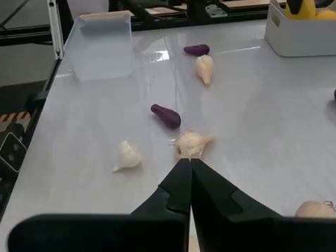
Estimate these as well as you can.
Query: What's the fingertip-to-target distance if the target is the garlic bulb at pixel <192, 143>? Report lengths in cm. No need to be exact. Tell me briefly.
Result: Roughly 18 cm.
